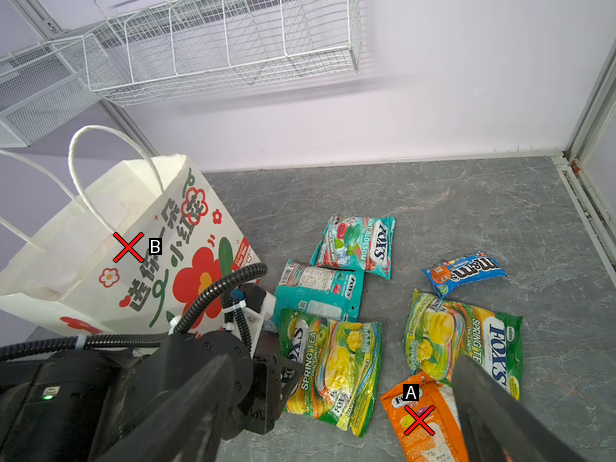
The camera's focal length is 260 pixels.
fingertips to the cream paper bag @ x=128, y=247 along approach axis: 7 inches
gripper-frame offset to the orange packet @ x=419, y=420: 4 inches to the right, 10 inches down and 5 inches forward
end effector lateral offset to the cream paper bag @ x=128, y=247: 9 inches to the left
